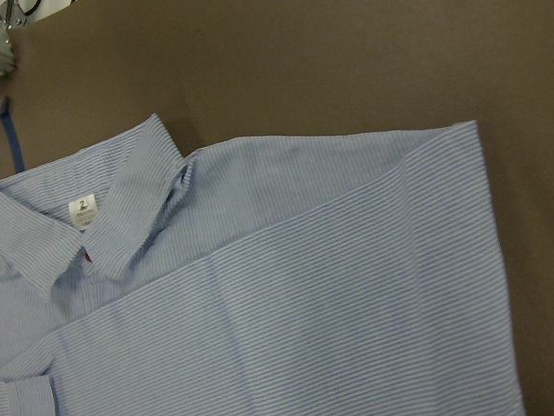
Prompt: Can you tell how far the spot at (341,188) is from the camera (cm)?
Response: around 27.7cm

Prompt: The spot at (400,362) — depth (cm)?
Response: around 25.4cm

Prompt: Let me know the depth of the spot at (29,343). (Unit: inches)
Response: around 13.7in

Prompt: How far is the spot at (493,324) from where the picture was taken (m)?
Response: around 0.236m

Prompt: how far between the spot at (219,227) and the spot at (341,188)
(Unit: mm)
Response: around 88mm

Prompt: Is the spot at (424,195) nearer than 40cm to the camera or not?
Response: yes

